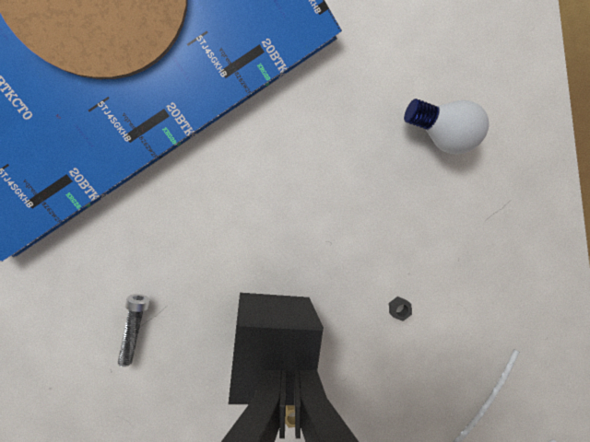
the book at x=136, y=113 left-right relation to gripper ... Left.
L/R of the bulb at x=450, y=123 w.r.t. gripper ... Right.
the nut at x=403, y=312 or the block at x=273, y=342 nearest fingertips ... The block.
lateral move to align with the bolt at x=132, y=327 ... Left: 9.0 centimetres.
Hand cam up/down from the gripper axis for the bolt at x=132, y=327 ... Up.
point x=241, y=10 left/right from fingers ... Left: 2.6 centimetres.
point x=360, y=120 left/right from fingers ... Right: 4.2 centimetres.
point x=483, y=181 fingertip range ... 17.2 centimetres.
